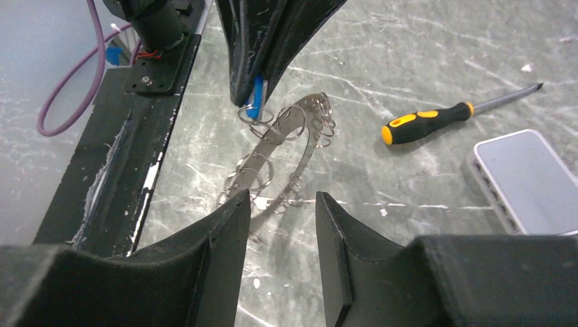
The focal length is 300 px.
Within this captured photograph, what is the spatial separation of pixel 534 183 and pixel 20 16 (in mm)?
798

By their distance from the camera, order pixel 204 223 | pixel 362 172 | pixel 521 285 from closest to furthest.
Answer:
pixel 521 285, pixel 204 223, pixel 362 172

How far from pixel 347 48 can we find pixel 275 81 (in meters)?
0.298

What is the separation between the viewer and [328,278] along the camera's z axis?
0.097 m

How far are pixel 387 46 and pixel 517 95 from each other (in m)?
0.164

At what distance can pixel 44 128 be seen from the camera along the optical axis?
1.230 feet

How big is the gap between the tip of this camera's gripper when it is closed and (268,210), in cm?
16.8

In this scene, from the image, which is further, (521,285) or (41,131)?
(41,131)

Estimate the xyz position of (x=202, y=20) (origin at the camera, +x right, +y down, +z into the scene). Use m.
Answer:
(-0.146, -0.223, 0.465)

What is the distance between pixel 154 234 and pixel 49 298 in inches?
12.36

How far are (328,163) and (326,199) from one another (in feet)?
0.658

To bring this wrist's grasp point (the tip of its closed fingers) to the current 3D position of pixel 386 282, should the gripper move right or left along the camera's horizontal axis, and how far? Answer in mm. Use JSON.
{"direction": "right", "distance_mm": 20}

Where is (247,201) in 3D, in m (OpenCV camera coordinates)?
(-0.023, 0.019, 0.143)

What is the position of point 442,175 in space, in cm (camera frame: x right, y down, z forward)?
(15.5, 1.4, 30.8)

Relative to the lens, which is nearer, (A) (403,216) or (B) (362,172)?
(A) (403,216)

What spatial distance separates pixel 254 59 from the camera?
12.7 centimetres

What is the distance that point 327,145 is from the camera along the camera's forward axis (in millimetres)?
339

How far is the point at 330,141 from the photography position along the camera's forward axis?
1.119 ft

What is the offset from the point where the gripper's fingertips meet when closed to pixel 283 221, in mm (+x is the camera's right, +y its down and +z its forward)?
(-6, 42, 156)

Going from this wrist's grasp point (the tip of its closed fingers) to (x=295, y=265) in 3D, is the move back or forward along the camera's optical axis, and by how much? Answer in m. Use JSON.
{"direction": "forward", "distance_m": 0.135}

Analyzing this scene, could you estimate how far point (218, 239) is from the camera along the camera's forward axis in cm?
8.9

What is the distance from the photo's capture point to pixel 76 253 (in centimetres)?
3.7

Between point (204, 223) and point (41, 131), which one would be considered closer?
point (204, 223)

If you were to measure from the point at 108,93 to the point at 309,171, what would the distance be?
1.007ft

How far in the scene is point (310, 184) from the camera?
0.320 m

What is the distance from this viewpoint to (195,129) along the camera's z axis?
0.370 m

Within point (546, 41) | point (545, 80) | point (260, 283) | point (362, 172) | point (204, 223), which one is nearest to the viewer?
point (204, 223)
